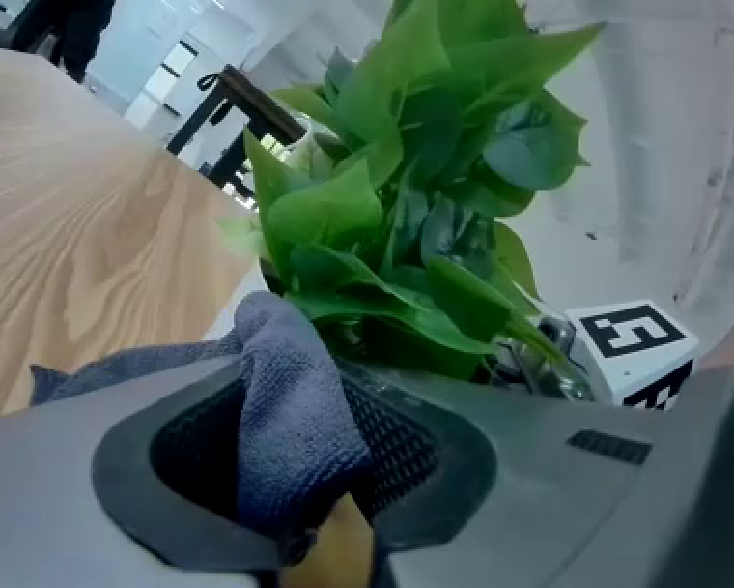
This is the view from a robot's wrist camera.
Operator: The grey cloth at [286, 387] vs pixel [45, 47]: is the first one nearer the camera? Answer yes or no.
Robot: yes
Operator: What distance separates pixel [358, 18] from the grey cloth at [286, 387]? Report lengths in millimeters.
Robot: Roughly 5001 mm in a straight line.
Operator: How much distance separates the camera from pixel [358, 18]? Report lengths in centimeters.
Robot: 312.8 cm, roughly.
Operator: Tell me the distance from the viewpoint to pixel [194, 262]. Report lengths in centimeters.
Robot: It's 28.0 cm away.
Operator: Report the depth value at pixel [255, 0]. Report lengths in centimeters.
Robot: 281.2 cm from the camera.
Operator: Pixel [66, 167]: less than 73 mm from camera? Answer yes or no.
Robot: no
